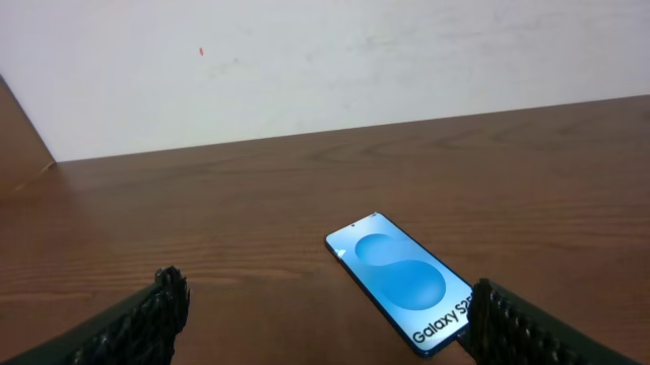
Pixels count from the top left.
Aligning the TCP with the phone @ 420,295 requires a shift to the right.
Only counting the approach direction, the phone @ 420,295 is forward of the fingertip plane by 5.2 inches.
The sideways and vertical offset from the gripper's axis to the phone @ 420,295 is 3.1 inches to the right and 5.2 inches down.
